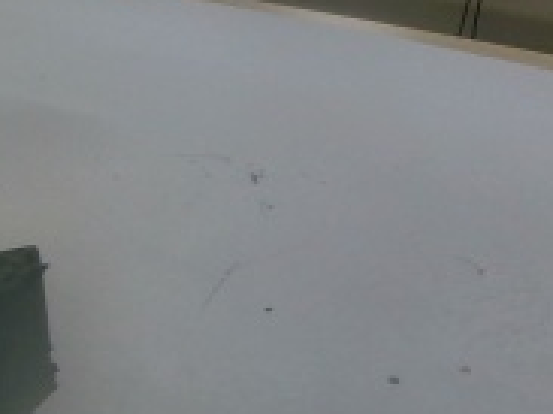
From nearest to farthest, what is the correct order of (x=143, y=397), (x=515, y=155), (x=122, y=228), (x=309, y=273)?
(x=143, y=397)
(x=309, y=273)
(x=122, y=228)
(x=515, y=155)

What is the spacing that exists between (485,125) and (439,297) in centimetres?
14.8

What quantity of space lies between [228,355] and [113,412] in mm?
37

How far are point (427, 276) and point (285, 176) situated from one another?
0.279ft

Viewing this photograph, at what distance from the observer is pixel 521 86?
1.266 feet

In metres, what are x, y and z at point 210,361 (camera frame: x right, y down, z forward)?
(-0.019, 0.045, 0.190)

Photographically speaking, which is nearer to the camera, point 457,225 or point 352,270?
point 352,270

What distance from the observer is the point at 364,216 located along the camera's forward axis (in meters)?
0.260

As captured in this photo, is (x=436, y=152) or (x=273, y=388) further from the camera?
(x=436, y=152)

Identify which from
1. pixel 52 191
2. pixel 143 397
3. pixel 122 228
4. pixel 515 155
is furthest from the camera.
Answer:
pixel 515 155

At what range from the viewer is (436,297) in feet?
0.712

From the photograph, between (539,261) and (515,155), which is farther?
(515,155)

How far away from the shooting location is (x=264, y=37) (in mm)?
453

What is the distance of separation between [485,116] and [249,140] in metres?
0.127

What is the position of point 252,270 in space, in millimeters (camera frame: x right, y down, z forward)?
(-8, 22, 228)

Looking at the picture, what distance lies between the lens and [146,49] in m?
0.424

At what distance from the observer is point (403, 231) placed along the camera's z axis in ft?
0.821

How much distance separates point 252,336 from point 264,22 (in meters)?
0.330

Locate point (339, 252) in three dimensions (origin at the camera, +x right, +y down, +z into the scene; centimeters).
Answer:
(2.3, 1.7, 23.8)

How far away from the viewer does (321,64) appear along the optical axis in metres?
0.409

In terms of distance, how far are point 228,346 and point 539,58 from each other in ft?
1.344

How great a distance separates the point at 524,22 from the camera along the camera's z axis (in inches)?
57.37

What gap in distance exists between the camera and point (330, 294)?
21.7 cm
